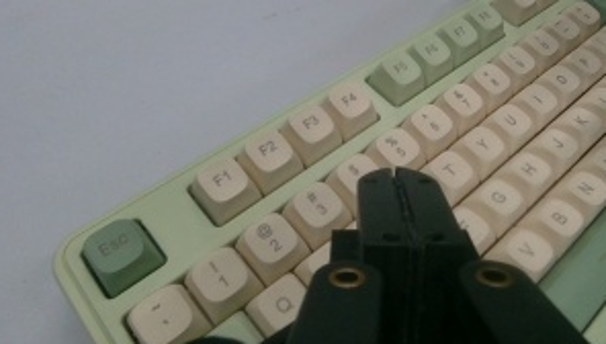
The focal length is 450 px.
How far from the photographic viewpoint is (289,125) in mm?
162

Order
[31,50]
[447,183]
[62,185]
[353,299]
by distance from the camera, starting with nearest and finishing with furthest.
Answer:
[353,299] → [447,183] → [62,185] → [31,50]

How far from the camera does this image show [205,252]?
146 millimetres

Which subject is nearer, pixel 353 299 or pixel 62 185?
pixel 353 299

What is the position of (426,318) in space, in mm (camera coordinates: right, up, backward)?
(21, -25, -74)

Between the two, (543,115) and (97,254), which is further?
(543,115)

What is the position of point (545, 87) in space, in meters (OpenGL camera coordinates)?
(0.104, 0.037, -0.182)

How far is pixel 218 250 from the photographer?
0.139 meters

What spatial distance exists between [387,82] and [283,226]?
7.7 centimetres

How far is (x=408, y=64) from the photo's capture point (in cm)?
18.1

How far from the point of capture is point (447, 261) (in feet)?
0.243

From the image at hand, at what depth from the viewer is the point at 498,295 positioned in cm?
6.2

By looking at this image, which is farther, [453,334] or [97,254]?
[97,254]

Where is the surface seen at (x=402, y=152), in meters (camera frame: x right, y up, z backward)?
(0.036, 0.007, -0.159)

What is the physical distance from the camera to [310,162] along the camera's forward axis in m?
0.164

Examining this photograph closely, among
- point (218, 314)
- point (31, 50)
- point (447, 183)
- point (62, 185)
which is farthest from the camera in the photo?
point (31, 50)

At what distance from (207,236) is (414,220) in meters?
0.087

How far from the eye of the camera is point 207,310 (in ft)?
0.436

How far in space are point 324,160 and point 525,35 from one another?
4.57 inches

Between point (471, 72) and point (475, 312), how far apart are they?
152 mm

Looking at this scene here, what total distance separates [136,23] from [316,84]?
115mm

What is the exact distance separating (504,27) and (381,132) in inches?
3.72

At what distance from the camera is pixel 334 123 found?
0.170 meters
